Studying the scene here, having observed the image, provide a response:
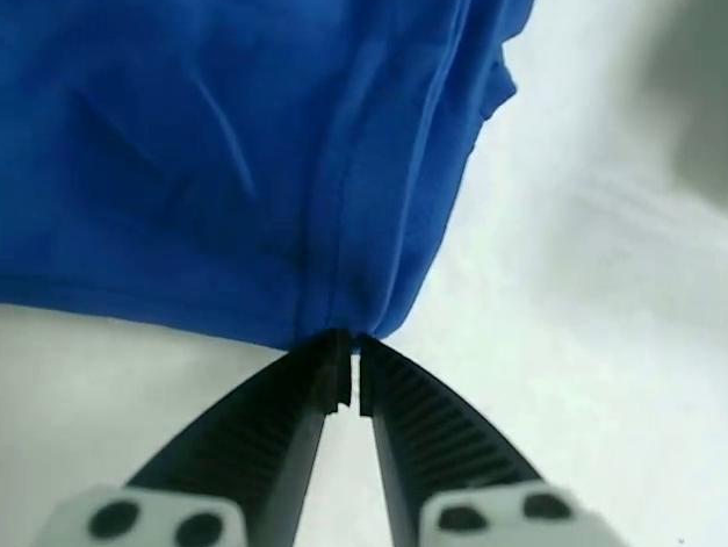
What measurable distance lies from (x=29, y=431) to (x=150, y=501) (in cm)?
8.3

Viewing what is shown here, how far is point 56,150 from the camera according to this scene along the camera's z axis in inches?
4.98

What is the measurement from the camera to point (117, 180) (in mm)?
128

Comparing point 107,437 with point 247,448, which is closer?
point 247,448

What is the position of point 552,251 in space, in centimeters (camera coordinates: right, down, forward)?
(5.0, -0.6, 13.7)

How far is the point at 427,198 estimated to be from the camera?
12.9 cm

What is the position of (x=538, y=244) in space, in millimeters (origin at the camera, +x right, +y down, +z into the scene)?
(46, -8, 137)

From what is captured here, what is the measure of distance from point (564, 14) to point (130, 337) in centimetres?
13.7

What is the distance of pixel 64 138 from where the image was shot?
5.00 inches

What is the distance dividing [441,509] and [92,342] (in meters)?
0.101

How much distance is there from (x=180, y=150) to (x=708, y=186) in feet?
0.445

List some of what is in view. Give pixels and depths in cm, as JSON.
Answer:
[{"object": "blue shirt", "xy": [206, 146], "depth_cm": 12.6}]

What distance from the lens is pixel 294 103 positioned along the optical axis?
0.127 meters

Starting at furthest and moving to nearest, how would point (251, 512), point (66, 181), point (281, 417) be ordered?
point (66, 181)
point (281, 417)
point (251, 512)

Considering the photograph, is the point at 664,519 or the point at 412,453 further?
the point at 664,519

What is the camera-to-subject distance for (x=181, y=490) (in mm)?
81

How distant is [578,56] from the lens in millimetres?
133

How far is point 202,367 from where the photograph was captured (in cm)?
13.6
